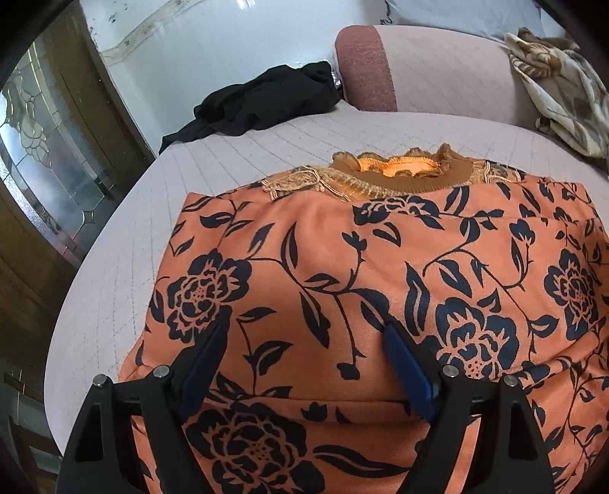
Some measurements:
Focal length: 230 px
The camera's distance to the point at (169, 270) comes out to 6 inches.
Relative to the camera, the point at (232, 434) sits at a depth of 4 inches.
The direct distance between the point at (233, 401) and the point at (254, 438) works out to 1 inch.
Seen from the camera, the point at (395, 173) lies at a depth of 8 inches.
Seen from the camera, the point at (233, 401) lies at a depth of 4 inches.
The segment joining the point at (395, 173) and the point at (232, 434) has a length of 9 inches.
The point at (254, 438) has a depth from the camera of 4 inches.
